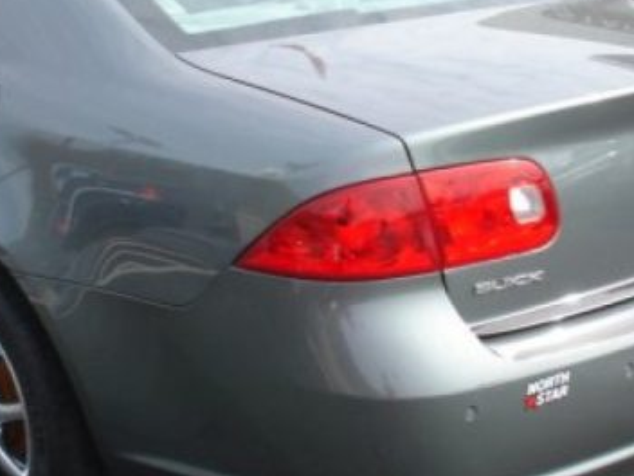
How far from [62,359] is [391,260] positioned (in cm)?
75

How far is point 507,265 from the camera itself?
2969mm

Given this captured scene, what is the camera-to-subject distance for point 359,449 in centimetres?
284

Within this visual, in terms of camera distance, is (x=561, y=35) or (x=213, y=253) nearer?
(x=213, y=253)

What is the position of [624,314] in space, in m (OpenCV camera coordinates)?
(0.59, 0.15, 3.15)

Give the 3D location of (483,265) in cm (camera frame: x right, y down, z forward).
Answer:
(30, 5, 294)

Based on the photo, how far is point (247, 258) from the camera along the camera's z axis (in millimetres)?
2862

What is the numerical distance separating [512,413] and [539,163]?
0.48 m

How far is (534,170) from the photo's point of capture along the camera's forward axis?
9.88ft

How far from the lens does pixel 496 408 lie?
2.88 meters

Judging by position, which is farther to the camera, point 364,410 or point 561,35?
point 561,35

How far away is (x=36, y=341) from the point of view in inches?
128

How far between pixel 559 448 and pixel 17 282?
112 cm

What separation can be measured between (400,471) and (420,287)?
1.07 feet

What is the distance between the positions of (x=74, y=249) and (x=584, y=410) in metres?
1.02

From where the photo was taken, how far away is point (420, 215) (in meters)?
2.86

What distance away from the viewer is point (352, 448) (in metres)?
2.84

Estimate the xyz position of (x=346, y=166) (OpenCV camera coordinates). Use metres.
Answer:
(0.05, -0.13, 2.84)

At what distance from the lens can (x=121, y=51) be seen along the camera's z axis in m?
3.25

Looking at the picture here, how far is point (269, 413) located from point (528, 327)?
1.70ft

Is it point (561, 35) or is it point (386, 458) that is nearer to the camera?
point (386, 458)
